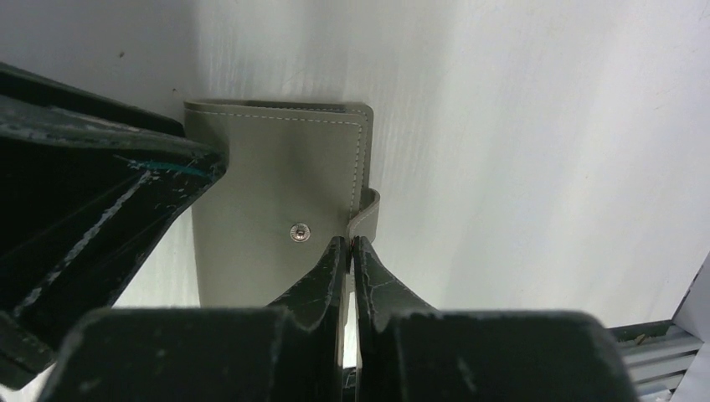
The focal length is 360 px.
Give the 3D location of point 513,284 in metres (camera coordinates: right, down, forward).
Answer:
(0.116, 0.059, 0.260)

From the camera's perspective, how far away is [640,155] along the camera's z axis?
9.97 inches

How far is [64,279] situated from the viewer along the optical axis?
0.09m

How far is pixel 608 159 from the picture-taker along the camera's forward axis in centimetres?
24.4

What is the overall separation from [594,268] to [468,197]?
15.4 cm

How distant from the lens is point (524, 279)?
262mm

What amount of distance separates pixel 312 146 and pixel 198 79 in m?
0.05

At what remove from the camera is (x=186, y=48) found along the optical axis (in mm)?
139

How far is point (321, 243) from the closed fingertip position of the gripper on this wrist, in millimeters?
13

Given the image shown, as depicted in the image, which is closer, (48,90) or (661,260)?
(48,90)

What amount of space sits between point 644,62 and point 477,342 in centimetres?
27.2

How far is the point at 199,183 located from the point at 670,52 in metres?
0.28

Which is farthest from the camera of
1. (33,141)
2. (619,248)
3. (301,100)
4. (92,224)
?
(619,248)

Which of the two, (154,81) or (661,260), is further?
(661,260)

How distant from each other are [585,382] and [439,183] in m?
0.18

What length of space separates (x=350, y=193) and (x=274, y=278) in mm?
51

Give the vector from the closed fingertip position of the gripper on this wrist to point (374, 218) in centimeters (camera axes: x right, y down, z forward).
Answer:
(1.1, -1.0, 1.4)

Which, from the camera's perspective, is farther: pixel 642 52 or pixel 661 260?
pixel 661 260

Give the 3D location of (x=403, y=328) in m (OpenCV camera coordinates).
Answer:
(0.004, 0.011, 0.033)

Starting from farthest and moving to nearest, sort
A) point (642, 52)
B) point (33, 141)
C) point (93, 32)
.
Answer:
point (642, 52) → point (93, 32) → point (33, 141)

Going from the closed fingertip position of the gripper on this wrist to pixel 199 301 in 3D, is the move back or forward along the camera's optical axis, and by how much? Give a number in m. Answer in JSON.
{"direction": "forward", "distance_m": 0.026}

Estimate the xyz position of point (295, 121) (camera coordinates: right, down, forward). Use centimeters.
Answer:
(-2.2, -3.1, 13.9)

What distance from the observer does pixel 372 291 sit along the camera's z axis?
0.288ft

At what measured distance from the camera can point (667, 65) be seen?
229 mm

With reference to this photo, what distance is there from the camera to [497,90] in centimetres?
19.4

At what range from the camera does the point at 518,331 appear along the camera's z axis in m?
0.03

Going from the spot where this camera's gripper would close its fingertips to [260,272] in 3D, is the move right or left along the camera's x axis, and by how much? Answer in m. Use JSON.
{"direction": "left", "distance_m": 0.039}
